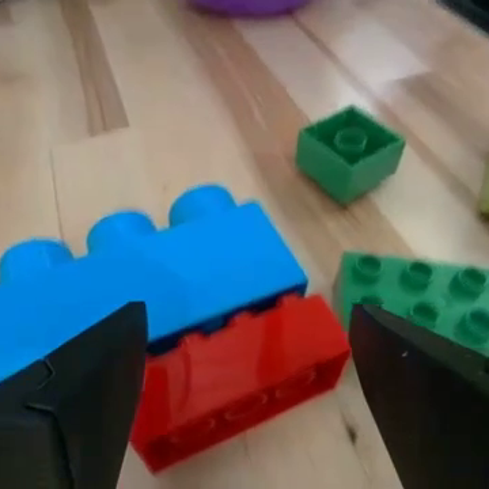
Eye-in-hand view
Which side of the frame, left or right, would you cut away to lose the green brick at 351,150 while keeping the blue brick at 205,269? Right
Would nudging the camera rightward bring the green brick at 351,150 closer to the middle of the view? Yes
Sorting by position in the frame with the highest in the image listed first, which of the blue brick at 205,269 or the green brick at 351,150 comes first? The green brick
